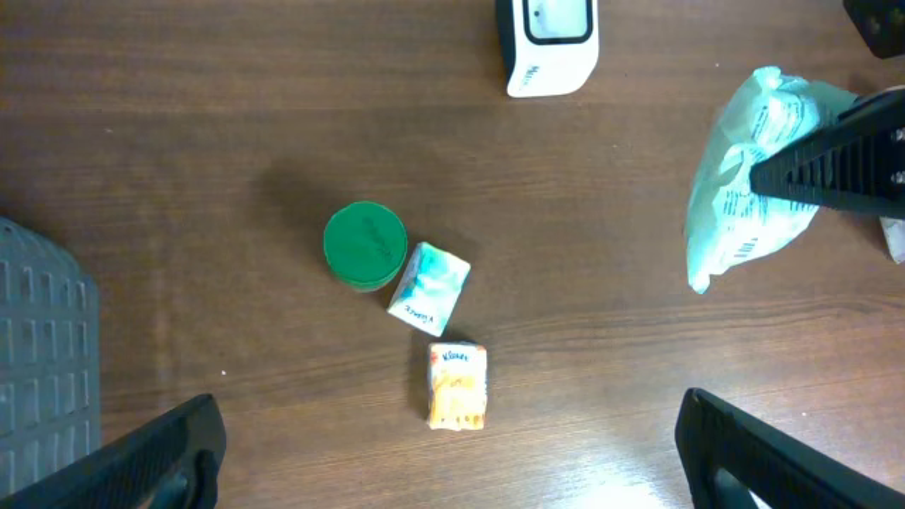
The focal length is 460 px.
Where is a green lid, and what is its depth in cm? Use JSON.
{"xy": [365, 242], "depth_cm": 36.2}
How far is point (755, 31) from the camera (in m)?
0.590
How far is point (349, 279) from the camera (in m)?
0.355
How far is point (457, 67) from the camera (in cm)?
49.4
